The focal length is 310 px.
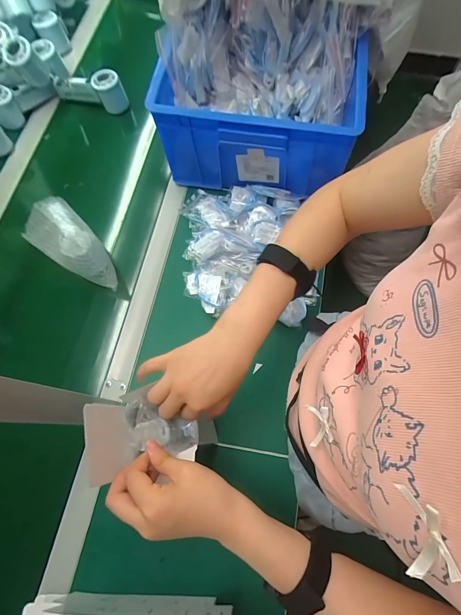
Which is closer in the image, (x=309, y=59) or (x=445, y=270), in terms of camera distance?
(x=445, y=270)

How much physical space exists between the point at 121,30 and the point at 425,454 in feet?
4.27

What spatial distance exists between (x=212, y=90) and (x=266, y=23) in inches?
5.46

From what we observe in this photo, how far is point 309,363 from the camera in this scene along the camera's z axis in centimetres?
35.0

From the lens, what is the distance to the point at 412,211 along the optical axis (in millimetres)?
274

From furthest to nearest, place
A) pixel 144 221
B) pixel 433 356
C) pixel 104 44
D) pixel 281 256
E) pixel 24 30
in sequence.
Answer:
pixel 104 44, pixel 24 30, pixel 144 221, pixel 281 256, pixel 433 356

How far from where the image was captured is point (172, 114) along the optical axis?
0.52 m

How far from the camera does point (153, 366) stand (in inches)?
12.73

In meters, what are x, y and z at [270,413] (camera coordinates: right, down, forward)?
(0.068, 0.179, 0.498)

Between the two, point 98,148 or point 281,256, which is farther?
point 98,148

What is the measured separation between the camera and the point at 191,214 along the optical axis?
2.045ft

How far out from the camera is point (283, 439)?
0.48 meters

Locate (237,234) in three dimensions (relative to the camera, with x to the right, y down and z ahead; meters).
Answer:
(0.016, -0.129, 0.577)

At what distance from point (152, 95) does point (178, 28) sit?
5.52 inches

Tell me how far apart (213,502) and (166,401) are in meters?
0.11

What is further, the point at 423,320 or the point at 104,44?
the point at 104,44

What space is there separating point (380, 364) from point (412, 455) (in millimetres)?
61

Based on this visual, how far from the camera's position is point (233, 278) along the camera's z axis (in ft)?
1.81

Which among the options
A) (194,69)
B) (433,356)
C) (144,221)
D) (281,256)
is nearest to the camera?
(433,356)

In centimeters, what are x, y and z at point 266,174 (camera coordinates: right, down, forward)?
(7.3, -24.8, 60.7)

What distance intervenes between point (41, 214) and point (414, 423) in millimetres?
666

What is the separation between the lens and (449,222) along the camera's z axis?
0.19 metres

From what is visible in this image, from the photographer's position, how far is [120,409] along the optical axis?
32.1cm
